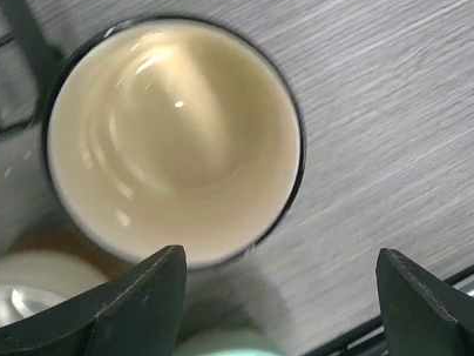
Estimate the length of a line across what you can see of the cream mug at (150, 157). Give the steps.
Physical span ≈ 8.6 cm
Edge pixels: (68, 212), (280, 71)
Apparent span = √((280 − 68)² + (212 − 71)²) = 255 px
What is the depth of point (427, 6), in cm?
24.1
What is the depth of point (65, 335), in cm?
7.5
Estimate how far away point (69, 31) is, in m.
0.213
